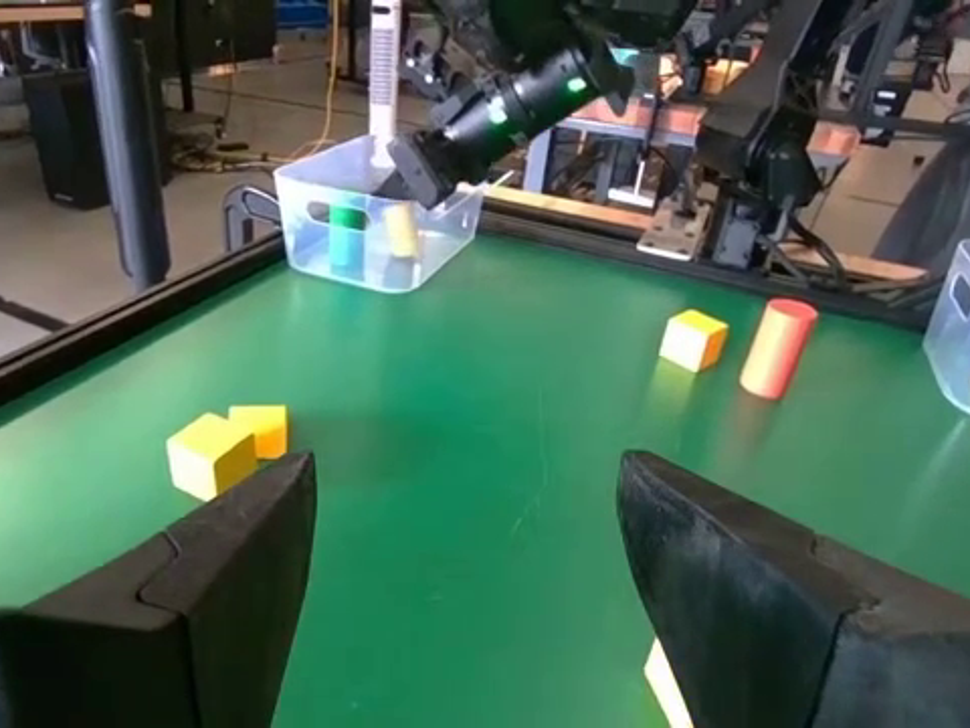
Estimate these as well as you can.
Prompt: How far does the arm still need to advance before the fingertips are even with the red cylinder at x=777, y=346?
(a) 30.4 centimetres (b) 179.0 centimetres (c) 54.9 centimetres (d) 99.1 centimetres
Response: a

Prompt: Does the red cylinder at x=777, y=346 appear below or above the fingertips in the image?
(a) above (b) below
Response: a

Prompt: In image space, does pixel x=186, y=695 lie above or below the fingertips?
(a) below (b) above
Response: a

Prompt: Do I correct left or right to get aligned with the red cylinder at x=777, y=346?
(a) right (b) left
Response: a

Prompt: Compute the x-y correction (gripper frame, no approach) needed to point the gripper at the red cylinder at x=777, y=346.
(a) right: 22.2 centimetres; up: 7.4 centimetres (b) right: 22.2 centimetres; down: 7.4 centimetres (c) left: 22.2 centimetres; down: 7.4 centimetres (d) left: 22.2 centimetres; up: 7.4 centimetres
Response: b

